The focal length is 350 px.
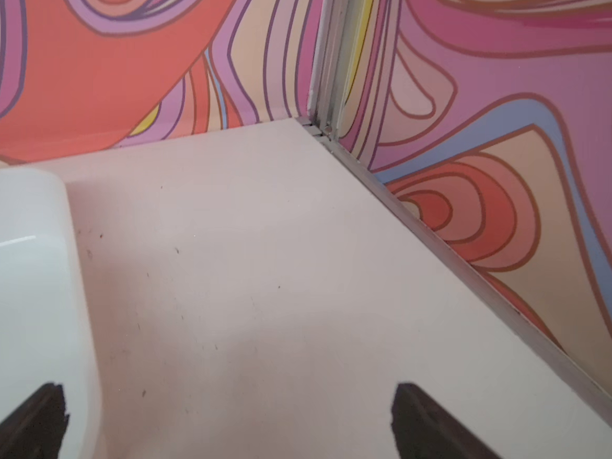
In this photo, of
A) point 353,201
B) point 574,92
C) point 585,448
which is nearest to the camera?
point 585,448

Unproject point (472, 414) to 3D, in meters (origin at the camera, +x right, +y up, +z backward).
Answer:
(0.090, -0.098, -0.237)

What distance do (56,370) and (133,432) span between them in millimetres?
63

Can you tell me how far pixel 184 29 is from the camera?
1.240 ft

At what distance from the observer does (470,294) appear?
0.302m

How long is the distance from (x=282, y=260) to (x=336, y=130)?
0.940ft

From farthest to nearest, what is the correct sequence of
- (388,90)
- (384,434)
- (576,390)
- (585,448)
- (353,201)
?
(388,90), (353,201), (576,390), (585,448), (384,434)

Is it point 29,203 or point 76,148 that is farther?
point 76,148

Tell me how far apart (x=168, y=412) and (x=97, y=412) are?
0.072 metres

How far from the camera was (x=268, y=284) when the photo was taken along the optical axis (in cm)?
27.5

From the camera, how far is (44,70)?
325 millimetres

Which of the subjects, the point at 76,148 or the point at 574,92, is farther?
the point at 76,148

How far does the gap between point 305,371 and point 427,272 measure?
134mm

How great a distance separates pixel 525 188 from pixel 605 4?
123 mm

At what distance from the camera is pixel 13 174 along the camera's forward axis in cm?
22.5

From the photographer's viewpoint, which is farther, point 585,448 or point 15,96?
point 15,96

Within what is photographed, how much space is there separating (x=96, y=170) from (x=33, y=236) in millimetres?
115

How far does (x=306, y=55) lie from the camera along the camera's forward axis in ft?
1.556

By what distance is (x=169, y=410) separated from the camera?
0.196m

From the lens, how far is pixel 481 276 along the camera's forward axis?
385 millimetres

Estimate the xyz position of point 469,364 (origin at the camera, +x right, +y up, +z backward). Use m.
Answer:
(0.098, -0.079, -0.260)

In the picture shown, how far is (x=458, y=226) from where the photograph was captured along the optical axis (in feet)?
1.297

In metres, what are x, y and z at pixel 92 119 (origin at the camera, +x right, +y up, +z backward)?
(-0.261, 0.126, -0.379)
